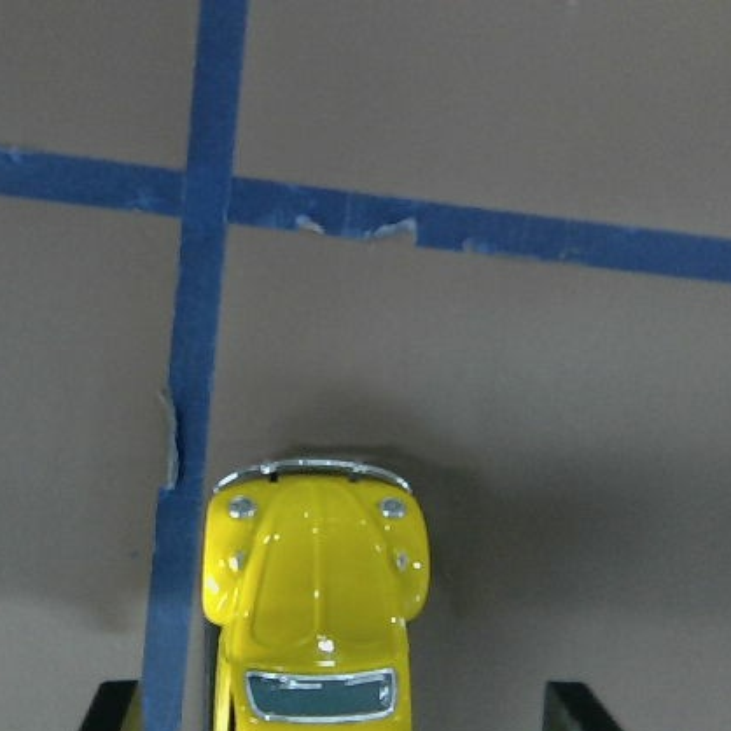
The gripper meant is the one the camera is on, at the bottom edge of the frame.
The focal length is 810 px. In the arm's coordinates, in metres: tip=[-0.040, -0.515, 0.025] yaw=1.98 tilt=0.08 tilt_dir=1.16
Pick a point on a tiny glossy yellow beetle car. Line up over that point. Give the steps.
Tiny glossy yellow beetle car: at (315, 567)
Spot straight below the gripper: (338, 713)
Gap right in the image ≈ -0.004 m
Gap up in the image ≈ 0.030 m
Image right, in the arm's axes = (cos(yaw), sin(yaw)) = (cos(1.98), sin(1.98)) = (-0.398, 0.917)
Image up, in the arm's axes = (-sin(yaw), cos(yaw)) = (-0.917, -0.398)
Move = gap right × image right + gap up × image up = -0.004 × (-0.398, 0.917) + 0.030 × (-0.917, -0.398) = (-0.026, -0.016) m
Goal = tip + move = (-0.040, -0.515) + (-0.026, -0.016) = (-0.066, -0.531) m
Length of the move = √((-0.026)² + (-0.016)²) = 0.031 m
Lined up before the move (within 0.02 m)? 0.031 ≥ 0.02, so no
